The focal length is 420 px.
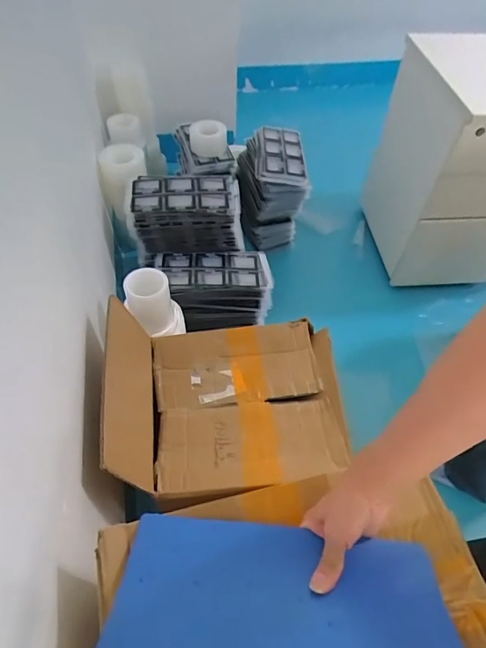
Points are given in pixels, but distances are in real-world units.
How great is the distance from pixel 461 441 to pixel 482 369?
84mm

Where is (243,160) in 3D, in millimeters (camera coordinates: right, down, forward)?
(1, -632, 1606)

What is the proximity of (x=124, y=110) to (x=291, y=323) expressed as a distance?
1.283m

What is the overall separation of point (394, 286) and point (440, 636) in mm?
1233

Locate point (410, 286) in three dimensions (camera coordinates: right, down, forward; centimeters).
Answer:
(59.0, -13.3, 147.0)

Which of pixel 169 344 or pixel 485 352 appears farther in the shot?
pixel 169 344

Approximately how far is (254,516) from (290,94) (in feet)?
8.111

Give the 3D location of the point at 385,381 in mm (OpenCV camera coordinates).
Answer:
(444, 179, 1296)

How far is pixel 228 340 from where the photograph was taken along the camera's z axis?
0.979m

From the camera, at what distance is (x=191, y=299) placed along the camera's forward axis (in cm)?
118.3

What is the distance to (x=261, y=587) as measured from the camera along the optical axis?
0.418 metres

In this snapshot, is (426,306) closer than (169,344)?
No

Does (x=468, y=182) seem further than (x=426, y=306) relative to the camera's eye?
No

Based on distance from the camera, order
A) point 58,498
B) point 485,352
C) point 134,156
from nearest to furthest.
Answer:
point 485,352 < point 58,498 < point 134,156

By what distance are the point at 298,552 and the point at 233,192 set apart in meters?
1.012

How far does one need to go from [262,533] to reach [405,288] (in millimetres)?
1207

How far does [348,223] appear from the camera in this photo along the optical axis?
1826 millimetres

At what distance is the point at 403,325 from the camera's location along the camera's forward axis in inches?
54.62

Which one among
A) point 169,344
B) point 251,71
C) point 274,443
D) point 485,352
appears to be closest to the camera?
point 485,352

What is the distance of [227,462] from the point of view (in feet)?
2.676

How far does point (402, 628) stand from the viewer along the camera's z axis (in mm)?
378

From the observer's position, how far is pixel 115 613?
40.2cm

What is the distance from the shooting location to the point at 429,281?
4.772ft
